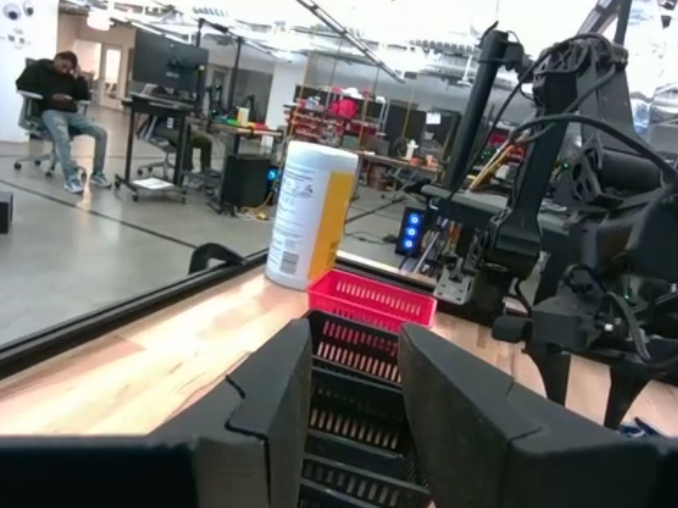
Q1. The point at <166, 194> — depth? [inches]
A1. 142.3 inches

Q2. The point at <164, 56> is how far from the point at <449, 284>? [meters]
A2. 3.294 meters

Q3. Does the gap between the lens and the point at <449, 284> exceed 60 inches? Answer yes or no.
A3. no

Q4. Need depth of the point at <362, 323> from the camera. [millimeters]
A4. 444 millimeters

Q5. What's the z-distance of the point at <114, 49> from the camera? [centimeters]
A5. 415.3 centimeters

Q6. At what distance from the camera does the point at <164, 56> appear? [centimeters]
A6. 332.2 centimeters

